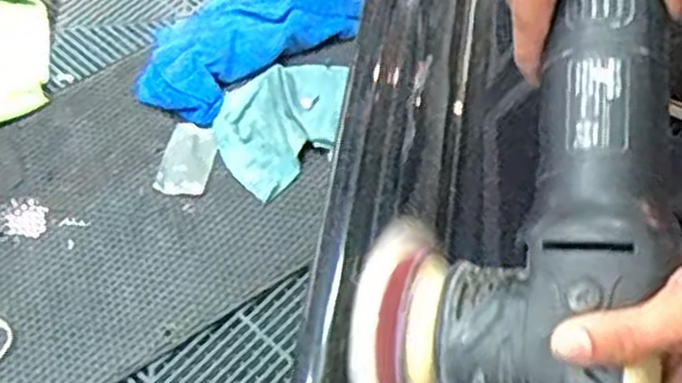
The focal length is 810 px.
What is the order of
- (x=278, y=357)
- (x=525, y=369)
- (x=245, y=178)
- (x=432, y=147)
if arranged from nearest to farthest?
(x=525, y=369)
(x=432, y=147)
(x=278, y=357)
(x=245, y=178)

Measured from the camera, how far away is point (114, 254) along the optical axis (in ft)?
3.225

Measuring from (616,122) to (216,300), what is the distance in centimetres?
65.4

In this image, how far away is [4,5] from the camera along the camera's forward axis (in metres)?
1.177

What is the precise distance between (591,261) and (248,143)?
719mm

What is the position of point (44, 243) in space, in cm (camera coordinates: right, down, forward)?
(-36.5, 6.5, 99.4)

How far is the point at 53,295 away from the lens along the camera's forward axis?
958 mm

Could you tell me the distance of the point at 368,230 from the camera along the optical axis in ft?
1.522

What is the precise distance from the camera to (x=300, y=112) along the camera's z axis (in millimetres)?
1055

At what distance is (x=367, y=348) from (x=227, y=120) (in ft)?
2.258

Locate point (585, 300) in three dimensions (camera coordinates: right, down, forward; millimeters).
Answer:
(108, 48, 356)

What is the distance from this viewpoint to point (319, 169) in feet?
3.366

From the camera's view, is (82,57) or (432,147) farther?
(82,57)

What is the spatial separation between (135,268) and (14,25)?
0.449 m

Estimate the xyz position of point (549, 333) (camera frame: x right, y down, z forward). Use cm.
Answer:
(9.4, 6.4, 36.3)

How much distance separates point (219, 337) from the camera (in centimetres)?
92.4

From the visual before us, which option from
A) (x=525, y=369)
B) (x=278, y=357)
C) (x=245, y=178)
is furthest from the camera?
(x=245, y=178)

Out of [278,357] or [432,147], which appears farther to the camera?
[278,357]

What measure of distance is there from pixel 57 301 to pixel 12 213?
13.9 centimetres

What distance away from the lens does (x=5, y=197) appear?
1024mm

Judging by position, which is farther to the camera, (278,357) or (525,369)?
(278,357)

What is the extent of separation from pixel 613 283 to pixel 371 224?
0.501 feet

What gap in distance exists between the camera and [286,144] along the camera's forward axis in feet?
3.405
